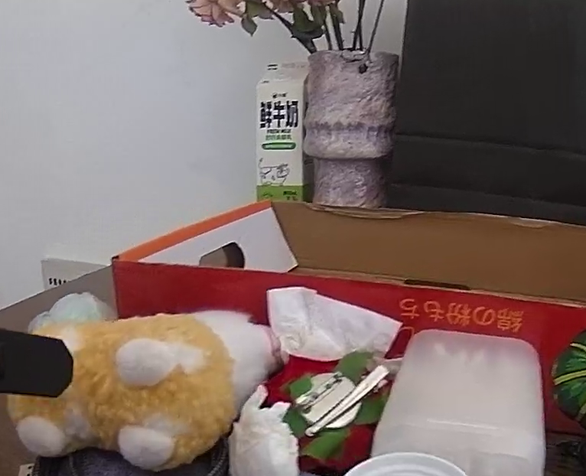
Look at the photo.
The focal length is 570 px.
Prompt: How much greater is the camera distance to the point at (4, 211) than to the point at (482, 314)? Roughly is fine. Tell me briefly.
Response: That's about 48 in.

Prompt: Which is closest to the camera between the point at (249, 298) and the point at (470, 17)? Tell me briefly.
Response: The point at (249, 298) is the nearer one.

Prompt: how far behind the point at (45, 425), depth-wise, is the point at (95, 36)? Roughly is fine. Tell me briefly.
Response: Approximately 37 in.

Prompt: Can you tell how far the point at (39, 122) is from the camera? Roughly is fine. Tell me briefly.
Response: Close to 52 in.

